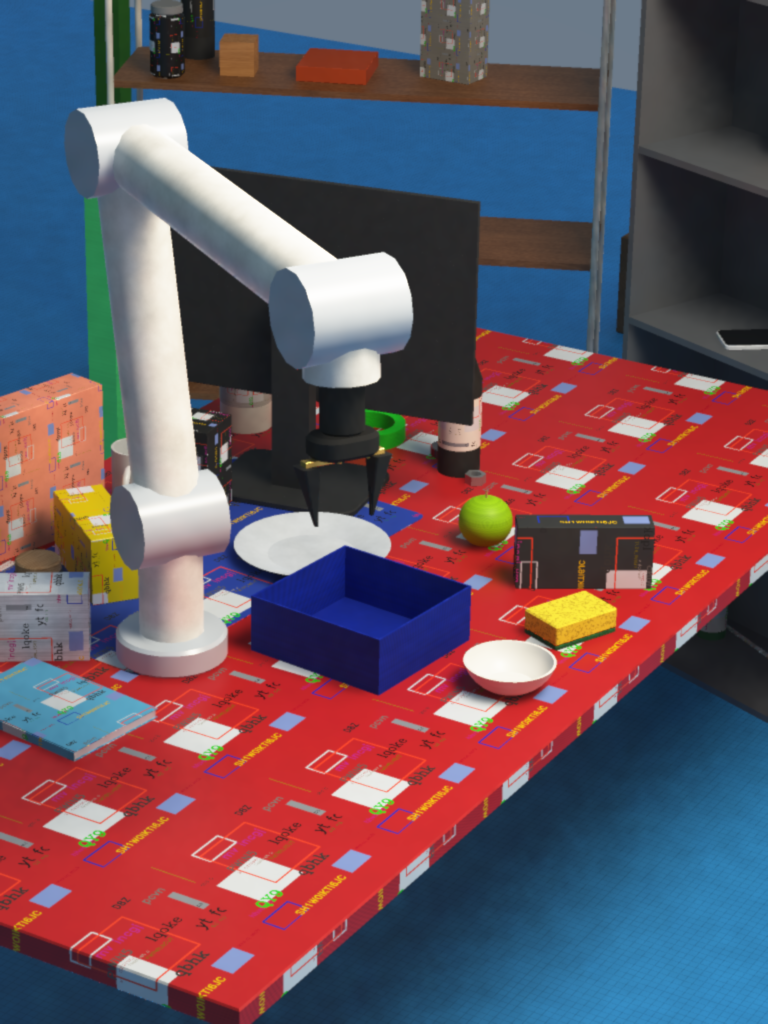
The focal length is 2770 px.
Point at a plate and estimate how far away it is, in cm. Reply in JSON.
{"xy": [305, 542], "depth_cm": 364.4}
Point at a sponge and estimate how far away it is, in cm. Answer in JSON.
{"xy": [570, 620], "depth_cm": 338.0}
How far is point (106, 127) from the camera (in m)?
3.129
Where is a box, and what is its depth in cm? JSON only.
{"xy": [92, 543], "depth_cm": 343.3}
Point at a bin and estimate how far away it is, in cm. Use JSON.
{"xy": [365, 609], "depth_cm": 346.7}
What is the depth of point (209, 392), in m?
5.023
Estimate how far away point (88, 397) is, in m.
3.613
